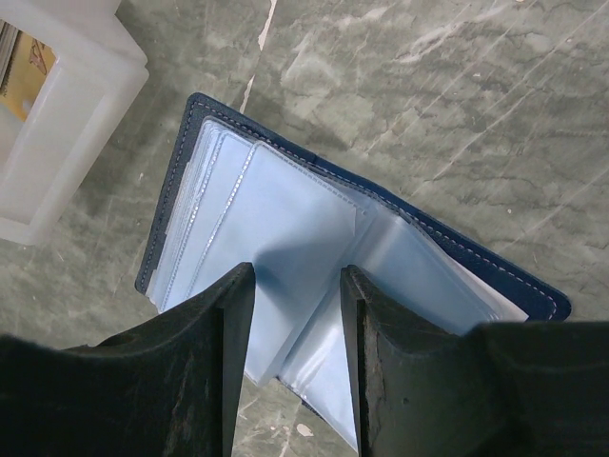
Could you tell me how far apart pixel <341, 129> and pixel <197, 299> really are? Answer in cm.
8.2 cm.

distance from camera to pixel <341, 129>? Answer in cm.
14.5 cm.

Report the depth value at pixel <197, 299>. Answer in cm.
10.6 cm.

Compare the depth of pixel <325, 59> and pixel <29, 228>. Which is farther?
Pixel <29, 228>.

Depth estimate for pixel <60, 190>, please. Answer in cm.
17.8 cm.

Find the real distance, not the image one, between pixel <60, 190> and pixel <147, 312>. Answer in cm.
8.0 cm.

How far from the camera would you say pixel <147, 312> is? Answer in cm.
21.3 cm.

